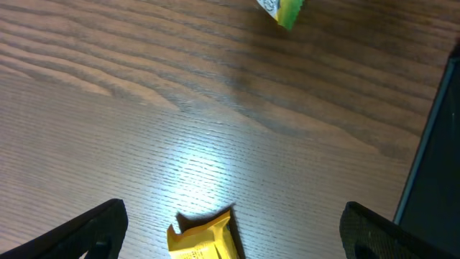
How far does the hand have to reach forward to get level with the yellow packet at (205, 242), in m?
0.056 m

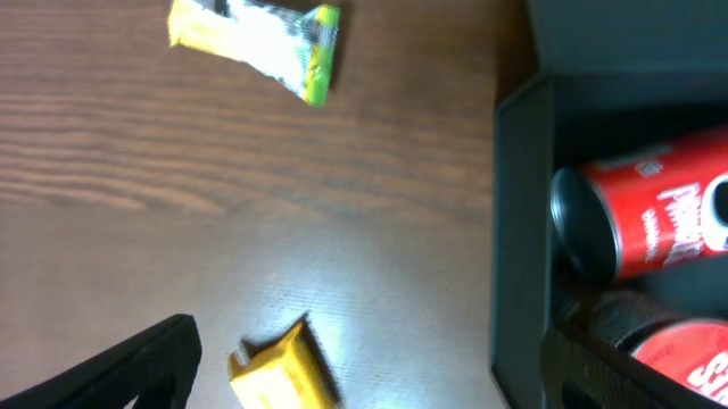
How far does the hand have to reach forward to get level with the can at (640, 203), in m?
0.090 m

